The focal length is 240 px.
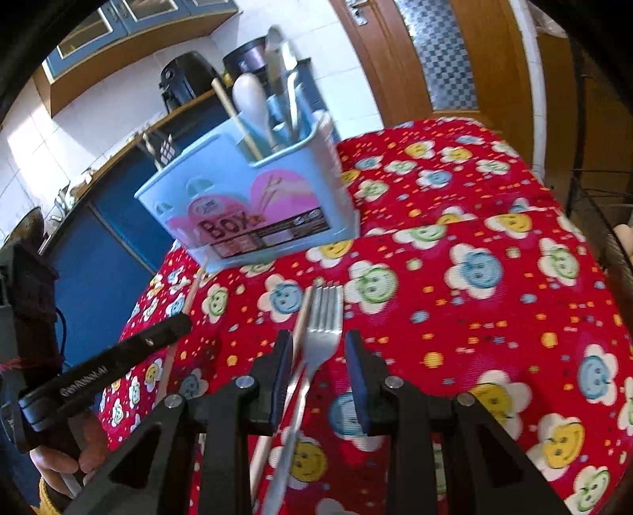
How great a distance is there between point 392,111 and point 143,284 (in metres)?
1.33

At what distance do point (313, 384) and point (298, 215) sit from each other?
0.13 m

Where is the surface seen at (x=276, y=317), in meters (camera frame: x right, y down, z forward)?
(-0.032, 0.033, 0.188)

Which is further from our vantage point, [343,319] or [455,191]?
[455,191]

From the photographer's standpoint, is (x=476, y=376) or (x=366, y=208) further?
(x=366, y=208)

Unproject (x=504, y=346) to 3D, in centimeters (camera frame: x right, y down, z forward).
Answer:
(10.3, 3.9, 10.1)

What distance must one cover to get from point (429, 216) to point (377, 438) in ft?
0.58

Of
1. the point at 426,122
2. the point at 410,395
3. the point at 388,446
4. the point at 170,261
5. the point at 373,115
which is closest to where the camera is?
the point at 410,395

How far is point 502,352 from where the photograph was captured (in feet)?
0.33

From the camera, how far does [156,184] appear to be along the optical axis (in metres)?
0.17

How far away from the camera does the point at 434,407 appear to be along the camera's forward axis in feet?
0.22

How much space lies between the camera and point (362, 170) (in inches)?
11.49

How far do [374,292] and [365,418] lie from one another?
102 mm

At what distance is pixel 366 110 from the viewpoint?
110.4 centimetres

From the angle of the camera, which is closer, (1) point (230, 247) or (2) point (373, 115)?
(1) point (230, 247)

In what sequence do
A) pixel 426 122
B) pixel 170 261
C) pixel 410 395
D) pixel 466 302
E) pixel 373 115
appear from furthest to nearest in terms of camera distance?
pixel 373 115, pixel 170 261, pixel 426 122, pixel 466 302, pixel 410 395

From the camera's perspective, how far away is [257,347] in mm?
177

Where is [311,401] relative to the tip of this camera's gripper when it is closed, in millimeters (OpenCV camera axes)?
(-4, 40, 5)

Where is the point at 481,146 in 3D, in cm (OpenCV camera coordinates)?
(20.6, -16.1, 22.1)

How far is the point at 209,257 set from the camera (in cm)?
24.5

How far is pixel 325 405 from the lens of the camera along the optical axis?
0.13 meters

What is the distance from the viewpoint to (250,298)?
20.4cm

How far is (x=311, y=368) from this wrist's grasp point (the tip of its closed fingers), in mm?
31

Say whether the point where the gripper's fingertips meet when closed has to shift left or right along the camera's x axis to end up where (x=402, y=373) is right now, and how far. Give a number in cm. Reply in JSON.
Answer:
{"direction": "right", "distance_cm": 4.6}

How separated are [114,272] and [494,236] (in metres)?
0.74

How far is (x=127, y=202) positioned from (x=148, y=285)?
0.31 meters

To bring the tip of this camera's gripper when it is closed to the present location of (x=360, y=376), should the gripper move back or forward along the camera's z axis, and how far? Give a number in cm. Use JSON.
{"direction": "back", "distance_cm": 4.2}
